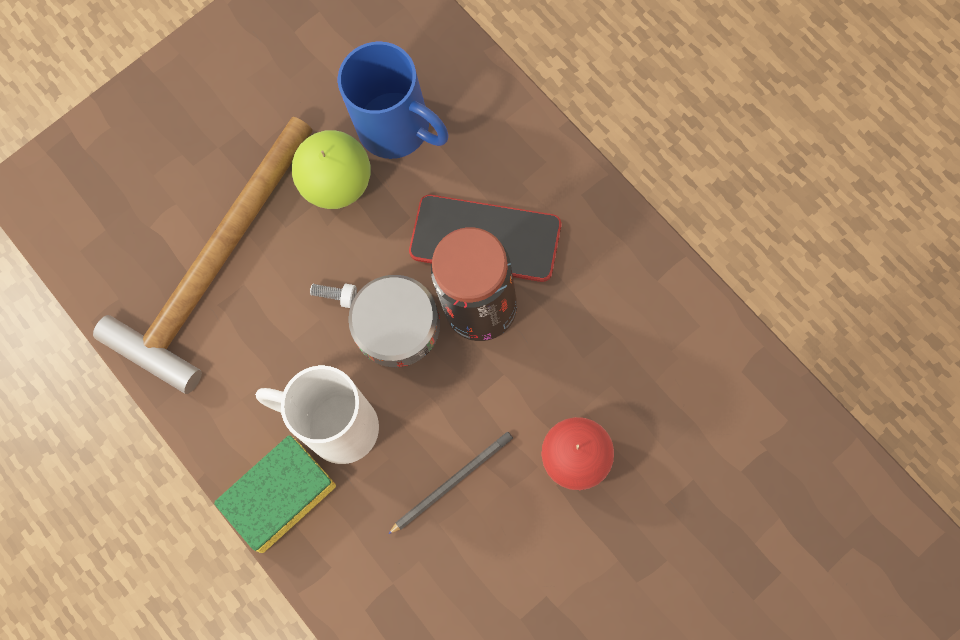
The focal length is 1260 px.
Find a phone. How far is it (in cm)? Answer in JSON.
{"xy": [507, 223], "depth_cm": 123.3}
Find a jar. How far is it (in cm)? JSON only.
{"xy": [474, 283], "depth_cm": 107.9}
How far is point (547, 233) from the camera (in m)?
1.23
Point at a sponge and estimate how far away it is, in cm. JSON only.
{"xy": [274, 494], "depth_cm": 115.6}
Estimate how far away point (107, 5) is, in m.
2.17
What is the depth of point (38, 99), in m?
2.13
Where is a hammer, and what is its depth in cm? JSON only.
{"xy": [202, 272], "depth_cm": 122.6}
